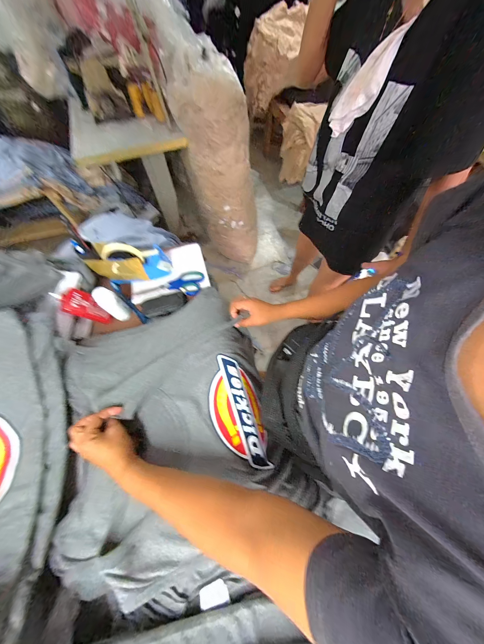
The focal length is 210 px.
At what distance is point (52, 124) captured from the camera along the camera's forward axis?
1353 mm

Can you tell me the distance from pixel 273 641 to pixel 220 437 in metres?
0.255

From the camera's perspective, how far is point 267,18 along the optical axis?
127.0cm

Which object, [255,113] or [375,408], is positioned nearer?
[375,408]

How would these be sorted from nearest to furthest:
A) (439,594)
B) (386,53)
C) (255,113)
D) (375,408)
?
(439,594)
(375,408)
(386,53)
(255,113)

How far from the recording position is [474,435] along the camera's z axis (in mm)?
121

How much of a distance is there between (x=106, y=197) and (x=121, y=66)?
31.03 inches

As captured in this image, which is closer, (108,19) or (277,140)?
(108,19)

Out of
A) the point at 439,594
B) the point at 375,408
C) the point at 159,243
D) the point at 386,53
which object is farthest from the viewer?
the point at 159,243

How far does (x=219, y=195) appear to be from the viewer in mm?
1187

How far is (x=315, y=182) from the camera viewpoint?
26.96 inches

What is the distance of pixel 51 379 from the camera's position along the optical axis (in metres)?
0.405

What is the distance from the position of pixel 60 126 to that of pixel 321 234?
1815 mm

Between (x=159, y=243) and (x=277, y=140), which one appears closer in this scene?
(x=159, y=243)

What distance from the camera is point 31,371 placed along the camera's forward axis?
1.279 ft

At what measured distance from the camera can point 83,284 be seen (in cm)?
52.1

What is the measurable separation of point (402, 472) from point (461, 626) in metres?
0.063

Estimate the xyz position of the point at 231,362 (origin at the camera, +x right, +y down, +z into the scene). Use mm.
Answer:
(-23, 91, 485)

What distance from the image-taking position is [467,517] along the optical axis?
0.113 meters

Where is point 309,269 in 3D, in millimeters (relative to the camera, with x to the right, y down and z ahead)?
(492, -383, 1567)

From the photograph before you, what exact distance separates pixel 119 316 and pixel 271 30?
1956 mm

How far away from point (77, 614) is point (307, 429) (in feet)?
1.454

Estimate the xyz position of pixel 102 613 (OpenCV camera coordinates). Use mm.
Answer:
(-216, 451, 331)
